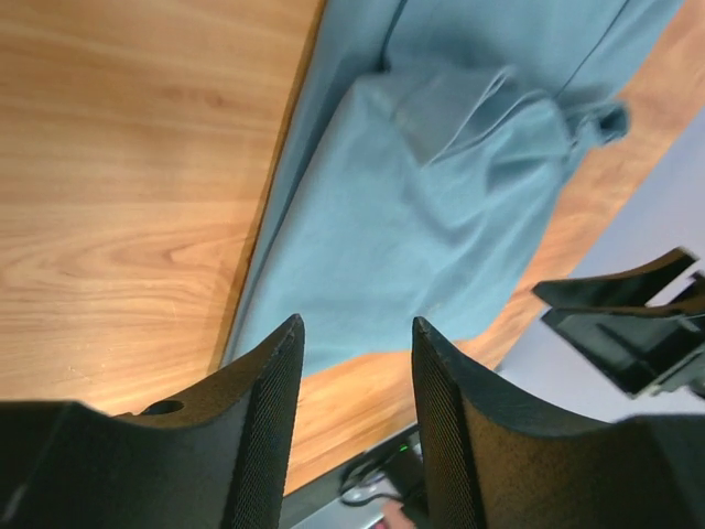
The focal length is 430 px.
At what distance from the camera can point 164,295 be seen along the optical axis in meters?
0.19

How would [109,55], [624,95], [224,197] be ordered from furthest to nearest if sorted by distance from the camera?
[624,95] > [224,197] > [109,55]

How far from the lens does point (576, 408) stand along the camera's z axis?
2.464ft

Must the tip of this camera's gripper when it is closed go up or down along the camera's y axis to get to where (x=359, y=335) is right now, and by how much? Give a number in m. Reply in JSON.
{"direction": "down", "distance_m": 0.026}

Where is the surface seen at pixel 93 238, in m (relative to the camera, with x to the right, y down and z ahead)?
(-0.097, -0.011, 0.154)

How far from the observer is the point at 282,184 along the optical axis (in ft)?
0.60

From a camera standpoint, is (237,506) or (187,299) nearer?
(237,506)

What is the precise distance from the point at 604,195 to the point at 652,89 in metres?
0.14

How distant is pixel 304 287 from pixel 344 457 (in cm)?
39.4

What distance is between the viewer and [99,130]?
0.13 meters

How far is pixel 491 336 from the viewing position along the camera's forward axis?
615 mm

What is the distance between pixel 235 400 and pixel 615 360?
12.02 inches

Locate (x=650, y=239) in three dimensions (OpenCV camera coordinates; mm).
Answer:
(428, -41, 626)

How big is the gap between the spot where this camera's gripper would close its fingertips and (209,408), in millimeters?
79

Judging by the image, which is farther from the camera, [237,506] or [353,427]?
[353,427]

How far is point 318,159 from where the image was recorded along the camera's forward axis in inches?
7.01

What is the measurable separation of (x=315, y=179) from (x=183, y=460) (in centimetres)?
14.7

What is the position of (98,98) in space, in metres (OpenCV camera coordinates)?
(-0.078, -0.050, 0.127)

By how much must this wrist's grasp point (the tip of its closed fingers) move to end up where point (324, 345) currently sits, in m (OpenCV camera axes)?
(-0.022, 0.031, 0.134)

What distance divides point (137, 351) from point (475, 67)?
8.34 inches

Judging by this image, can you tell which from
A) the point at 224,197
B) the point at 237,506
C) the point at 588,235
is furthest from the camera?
the point at 588,235

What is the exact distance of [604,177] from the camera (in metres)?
0.47

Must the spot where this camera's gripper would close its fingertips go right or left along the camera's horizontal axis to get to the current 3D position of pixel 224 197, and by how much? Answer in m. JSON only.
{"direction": "left", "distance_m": 0.055}

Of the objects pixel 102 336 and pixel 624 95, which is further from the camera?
pixel 624 95

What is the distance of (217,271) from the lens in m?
0.20

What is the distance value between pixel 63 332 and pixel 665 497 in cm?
20.0

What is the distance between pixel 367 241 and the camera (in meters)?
0.23
